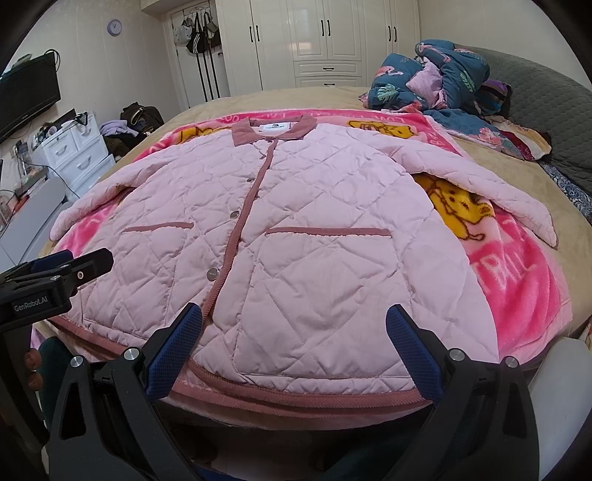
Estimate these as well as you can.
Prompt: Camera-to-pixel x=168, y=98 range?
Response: 2.44 m

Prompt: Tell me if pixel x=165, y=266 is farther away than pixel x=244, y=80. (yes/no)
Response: no

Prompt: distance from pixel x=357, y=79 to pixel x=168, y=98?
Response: 2.63 m

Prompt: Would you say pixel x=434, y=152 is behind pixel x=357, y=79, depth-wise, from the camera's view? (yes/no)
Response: no

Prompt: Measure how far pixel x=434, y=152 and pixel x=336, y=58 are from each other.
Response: 2.54 m

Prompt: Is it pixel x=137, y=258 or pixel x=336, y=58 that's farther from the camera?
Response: pixel x=336, y=58

